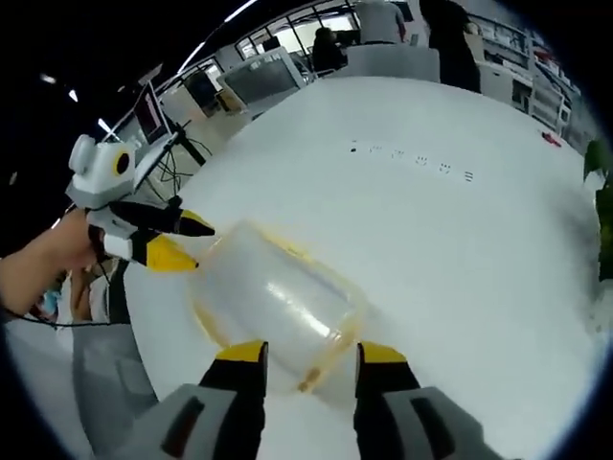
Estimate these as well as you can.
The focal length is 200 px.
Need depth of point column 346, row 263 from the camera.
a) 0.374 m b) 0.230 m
b
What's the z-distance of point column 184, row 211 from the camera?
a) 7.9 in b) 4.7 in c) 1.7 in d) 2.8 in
a
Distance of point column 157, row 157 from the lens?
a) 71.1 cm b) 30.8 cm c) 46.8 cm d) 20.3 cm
c
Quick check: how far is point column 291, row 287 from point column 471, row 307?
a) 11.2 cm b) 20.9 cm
b
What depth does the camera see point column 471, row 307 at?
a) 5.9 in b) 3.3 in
a
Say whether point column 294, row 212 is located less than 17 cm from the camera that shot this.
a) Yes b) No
b
